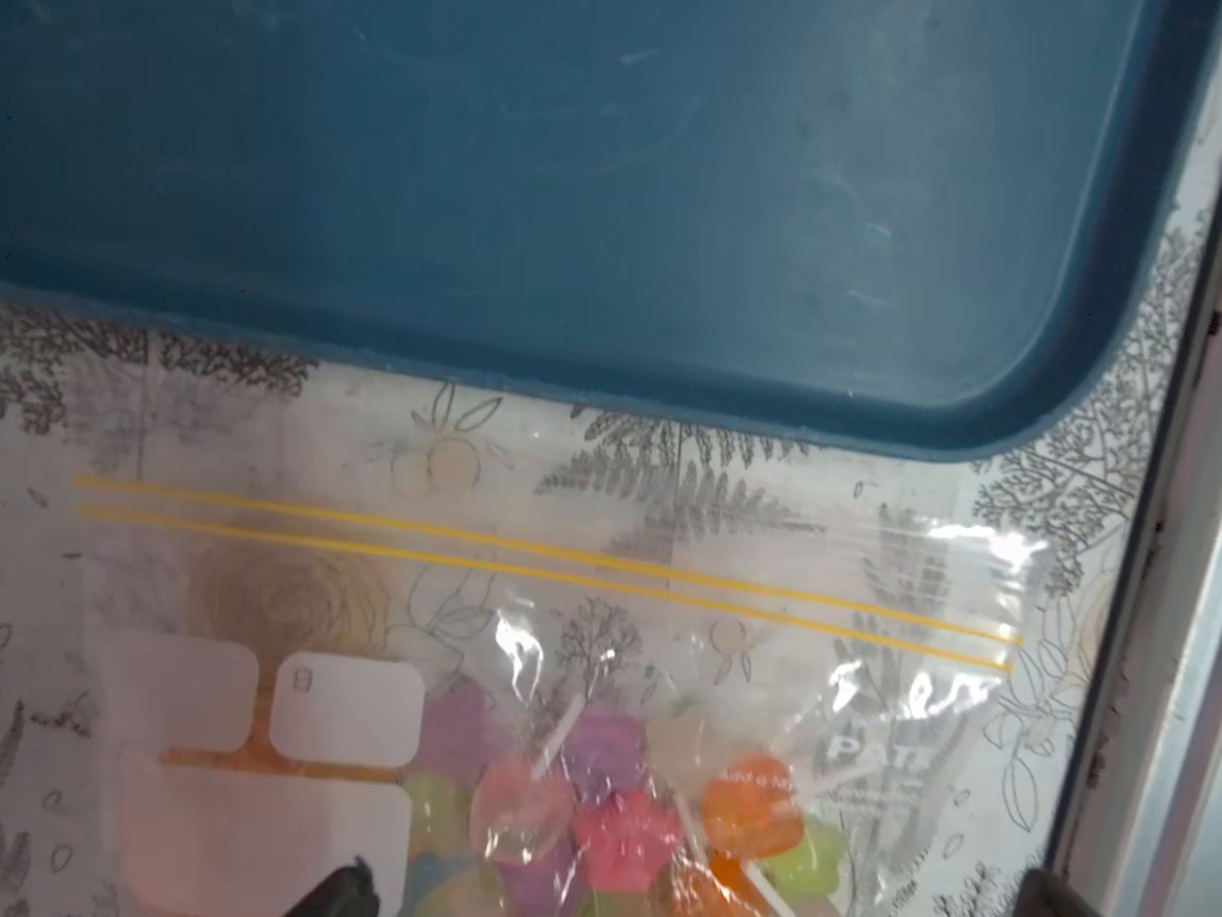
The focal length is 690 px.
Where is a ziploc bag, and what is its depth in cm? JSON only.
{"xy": [626, 759], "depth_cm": 14.8}
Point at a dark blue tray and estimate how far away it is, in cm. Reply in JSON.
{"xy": [722, 140], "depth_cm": 12.7}
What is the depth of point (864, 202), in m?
0.133
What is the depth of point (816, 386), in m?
0.141
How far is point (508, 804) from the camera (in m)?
0.145
